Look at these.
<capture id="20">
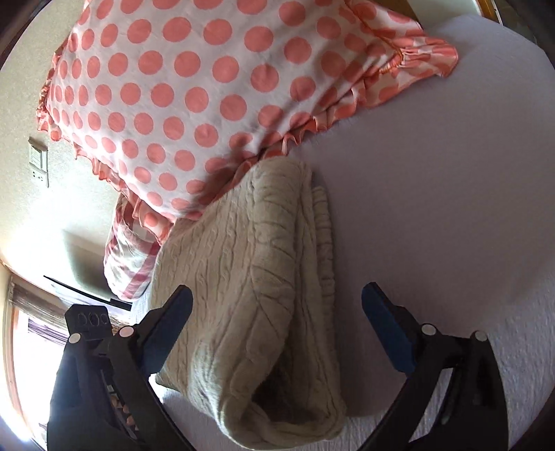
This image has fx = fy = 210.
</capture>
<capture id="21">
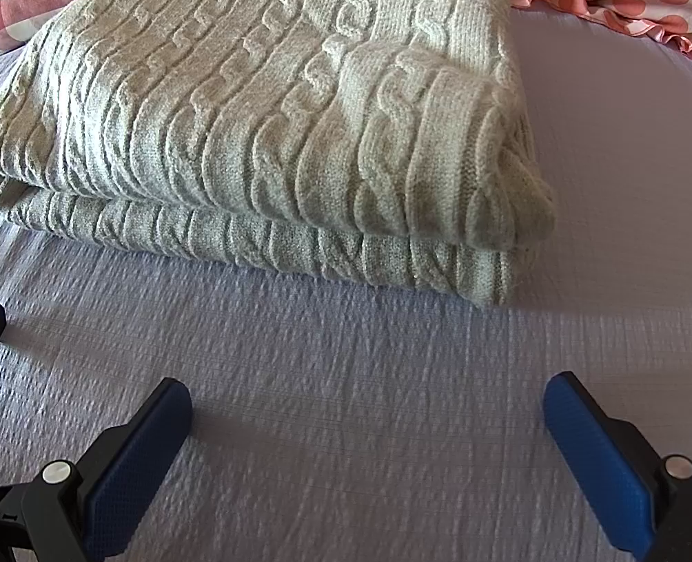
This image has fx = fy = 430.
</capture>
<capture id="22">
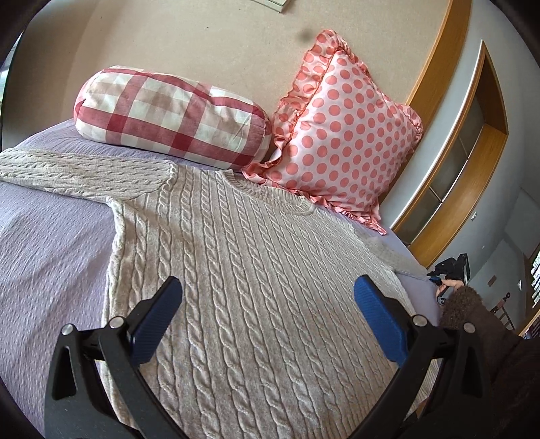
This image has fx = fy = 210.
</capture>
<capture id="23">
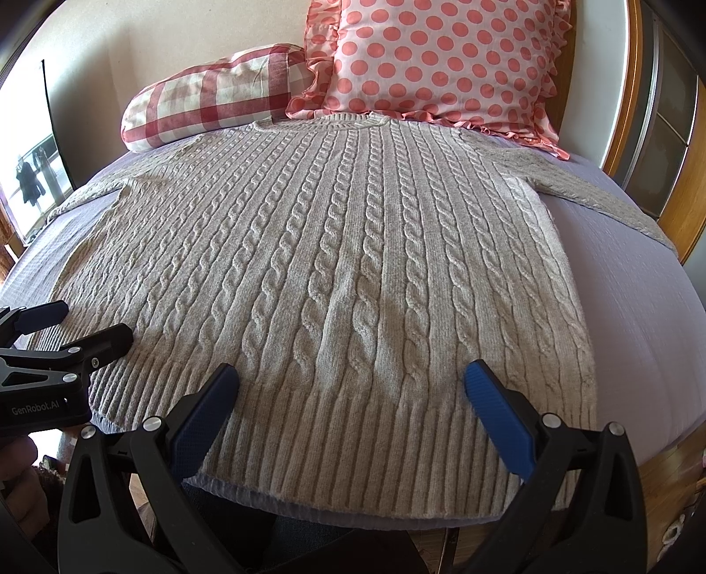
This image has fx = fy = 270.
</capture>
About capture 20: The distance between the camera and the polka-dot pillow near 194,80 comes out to 16.5 centimeters.
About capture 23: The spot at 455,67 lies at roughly 31.4 centimeters from the camera.
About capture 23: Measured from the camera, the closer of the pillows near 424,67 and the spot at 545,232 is the spot at 545,232.
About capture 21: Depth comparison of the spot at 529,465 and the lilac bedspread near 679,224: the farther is the lilac bedspread near 679,224.
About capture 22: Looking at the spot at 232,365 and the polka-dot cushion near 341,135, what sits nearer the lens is the spot at 232,365.
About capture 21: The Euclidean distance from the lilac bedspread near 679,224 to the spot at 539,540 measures 13.9 centimeters.
